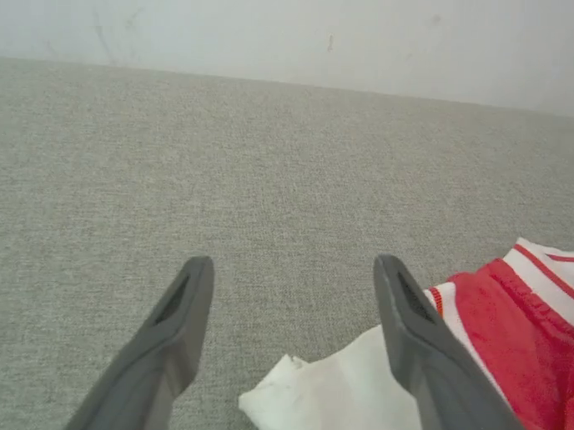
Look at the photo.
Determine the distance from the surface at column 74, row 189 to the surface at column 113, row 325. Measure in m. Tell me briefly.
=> approx 0.088 m
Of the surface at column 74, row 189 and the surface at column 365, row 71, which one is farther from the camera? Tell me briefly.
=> I think the surface at column 365, row 71.
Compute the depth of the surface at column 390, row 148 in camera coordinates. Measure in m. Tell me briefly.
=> Roughly 0.300 m from the viewpoint.
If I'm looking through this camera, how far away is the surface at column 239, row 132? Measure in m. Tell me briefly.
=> About 0.286 m from the camera.
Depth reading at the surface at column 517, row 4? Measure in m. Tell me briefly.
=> The camera is 0.490 m from the surface at column 517, row 4.
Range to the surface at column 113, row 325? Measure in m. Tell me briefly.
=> The camera is 0.167 m from the surface at column 113, row 325.
